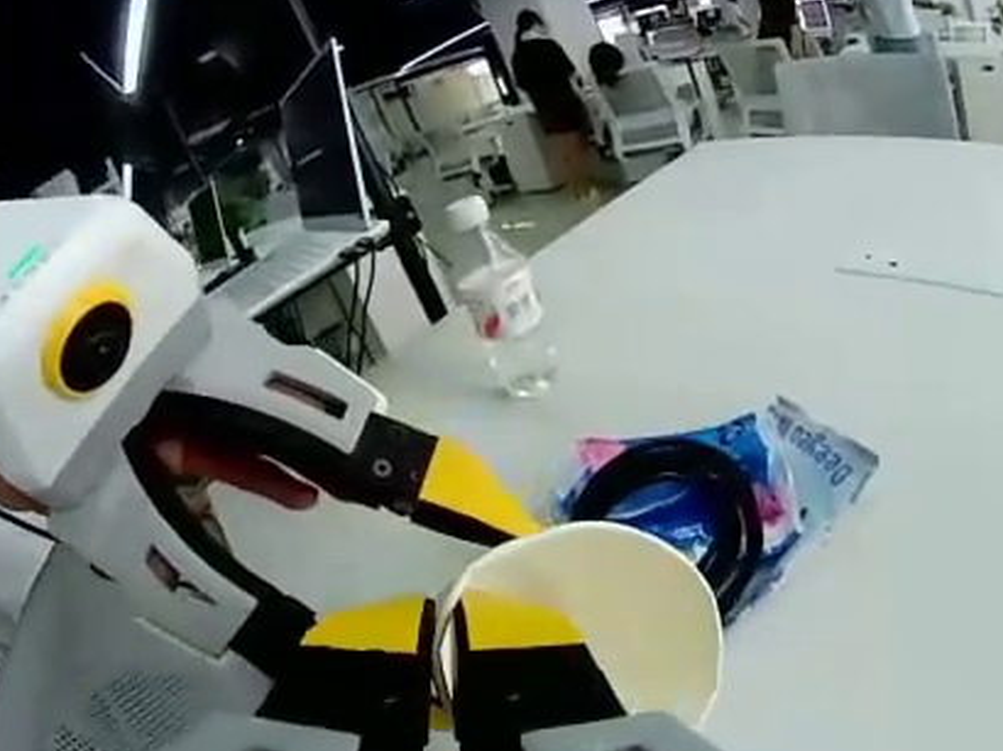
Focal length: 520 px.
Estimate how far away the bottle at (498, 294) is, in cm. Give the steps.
True size: about 17.2 cm
Opposite edges: (467, 199), (532, 394)
Size in pixels = sqrt((532 - 467)^2 + (394 - 199)^2) = 206 px
Distance from the camera = focal length * true size / size in pixels = 520 * 17.2 / 206 = 43.4 cm
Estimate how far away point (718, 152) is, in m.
0.880
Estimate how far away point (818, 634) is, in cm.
16.6
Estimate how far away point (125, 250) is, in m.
0.094
